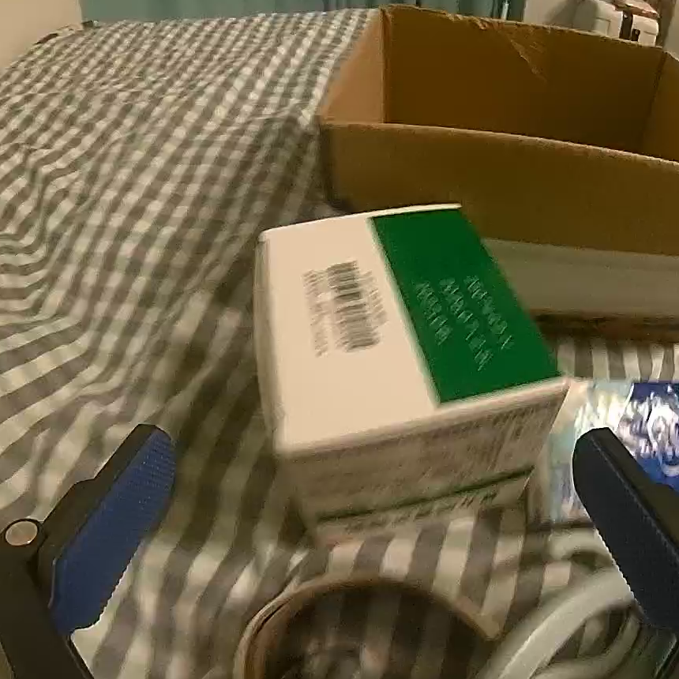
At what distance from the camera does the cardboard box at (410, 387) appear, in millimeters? 119 mm.
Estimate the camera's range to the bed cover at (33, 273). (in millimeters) 259 mm.
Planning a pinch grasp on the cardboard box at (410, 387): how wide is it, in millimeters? 77 mm.
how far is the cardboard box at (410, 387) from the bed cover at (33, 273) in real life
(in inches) 10.6 in.
